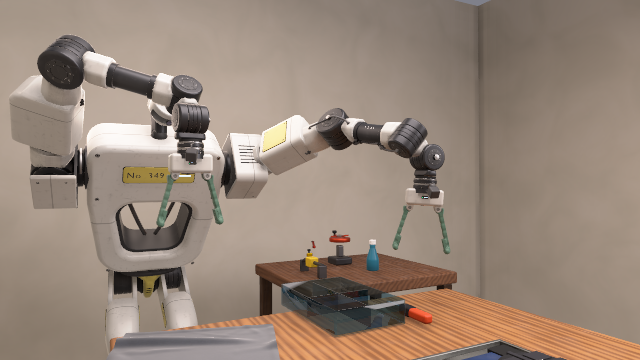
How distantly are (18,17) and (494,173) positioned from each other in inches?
114.65

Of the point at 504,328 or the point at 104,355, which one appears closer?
the point at 504,328

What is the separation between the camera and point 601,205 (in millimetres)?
2486

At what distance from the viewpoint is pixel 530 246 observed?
9.475 feet

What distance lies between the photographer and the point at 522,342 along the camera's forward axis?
105.0 centimetres

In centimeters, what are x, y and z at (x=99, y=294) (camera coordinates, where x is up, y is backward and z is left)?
(-54.6, -211.6, 105.1)

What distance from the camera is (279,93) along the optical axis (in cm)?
255.0

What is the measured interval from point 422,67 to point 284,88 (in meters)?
1.048

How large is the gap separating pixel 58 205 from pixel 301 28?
1.760 m

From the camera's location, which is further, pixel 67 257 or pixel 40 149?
pixel 67 257

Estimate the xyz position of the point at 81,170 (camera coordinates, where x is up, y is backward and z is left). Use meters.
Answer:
(0.028, -1.294, 0.695)

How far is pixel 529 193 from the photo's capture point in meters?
2.894

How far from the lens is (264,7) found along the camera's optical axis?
2513 millimetres

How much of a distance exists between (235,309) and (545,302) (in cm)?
191.7

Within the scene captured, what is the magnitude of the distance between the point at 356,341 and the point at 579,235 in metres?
2.101

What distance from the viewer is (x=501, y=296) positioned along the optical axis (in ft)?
10.145

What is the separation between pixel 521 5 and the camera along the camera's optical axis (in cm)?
294.7

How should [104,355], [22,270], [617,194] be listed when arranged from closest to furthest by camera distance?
[22,270] < [104,355] < [617,194]

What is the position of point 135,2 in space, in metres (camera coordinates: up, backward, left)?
(0.881, -2.202, 0.915)

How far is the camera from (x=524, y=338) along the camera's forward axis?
42.38 inches

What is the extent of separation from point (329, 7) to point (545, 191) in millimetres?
1767

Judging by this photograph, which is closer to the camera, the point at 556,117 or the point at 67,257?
the point at 67,257

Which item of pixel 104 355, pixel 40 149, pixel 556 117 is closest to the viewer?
pixel 40 149
